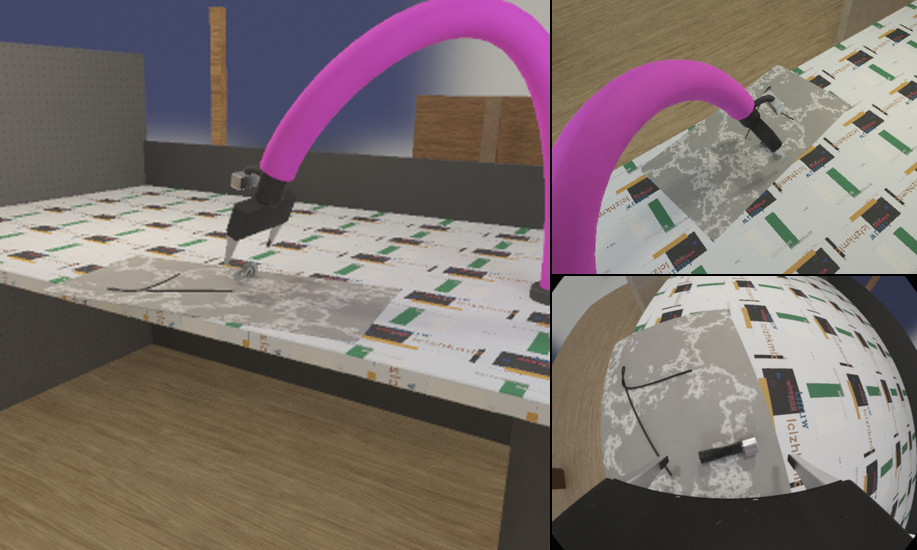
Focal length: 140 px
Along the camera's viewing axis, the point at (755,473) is 153 mm out.
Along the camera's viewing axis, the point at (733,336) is 210 mm out.
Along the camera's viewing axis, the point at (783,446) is 165 mm out.
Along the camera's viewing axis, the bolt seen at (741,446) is 145 mm out.
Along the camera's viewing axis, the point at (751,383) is 186 mm out.
